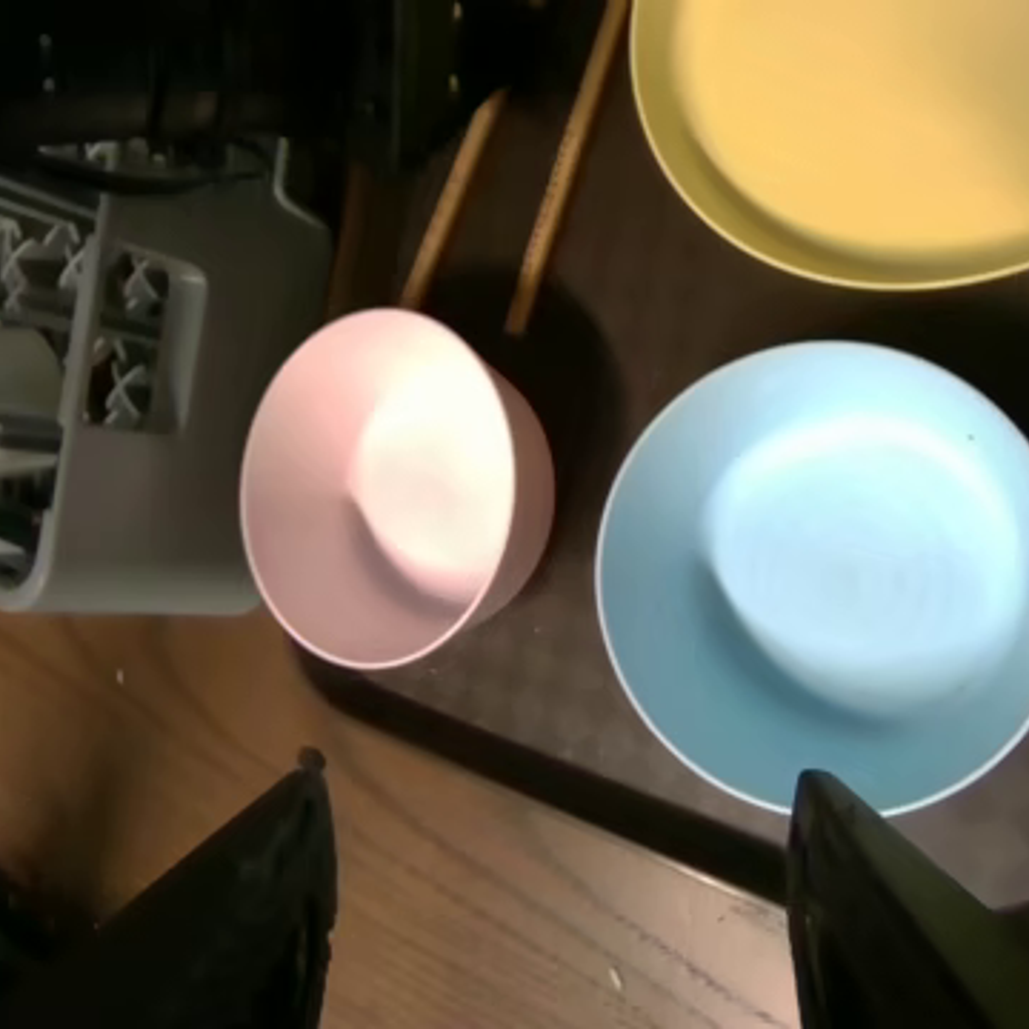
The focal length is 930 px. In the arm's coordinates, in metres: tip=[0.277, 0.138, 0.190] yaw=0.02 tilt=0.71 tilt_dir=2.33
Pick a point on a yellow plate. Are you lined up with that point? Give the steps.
Yellow plate: at (910, 144)
Going straight down, the gripper lands at: (899, 681)
Offset right in the picture ~ 0.007 m
Offset up in the picture ~ 0.155 m
Picture right, in the arm's axes = (cos(yaw), sin(yaw)) = (cos(0.02), sin(0.02)) = (1.000, 0.020)
Picture up, in the arm's axes = (-sin(yaw), cos(yaw)) = (-0.020, 1.000)
Move = offset right * picture right + offset up * picture up = 0.007 * (1.000, 0.020) + 0.155 * (-0.020, 1.000) = (0.004, 0.155) m
New position = tip + move = (0.277, 0.138) + (0.004, 0.155) = (0.281, 0.293) m
Length of the move = sqrt(0.004**2 + 0.155**2) = 0.155 m
Lined up (within 0.02 m)? 0.155 >= 0.02, so no
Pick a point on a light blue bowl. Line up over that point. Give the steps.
Light blue bowl: at (838, 567)
Going straight down, the gripper lands at: (899, 681)
Offset right in the picture ~ -0.016 m
Offset up in the picture ~ 0.032 m
Picture right, in the arm's axes = (cos(yaw), sin(yaw)) = (cos(0.02), sin(0.02)) = (1.000, 0.020)
Picture up, in the arm's axes = (-sin(yaw), cos(yaw)) = (-0.020, 1.000)
Move = offset right * picture right + offset up * picture up = -0.016 * (1.000, 0.020) + 0.032 * (-0.020, 1.000) = (-0.017, 0.032) m
New position = tip + move = (0.277, 0.138) + (-0.017, 0.032) = (0.260, 0.170) m
Length of the move = sqrt((-0.017)**2 + 0.032**2) = 0.036 m
Lined up before moving (within 0.02 m)? 0.036 >= 0.02, so no
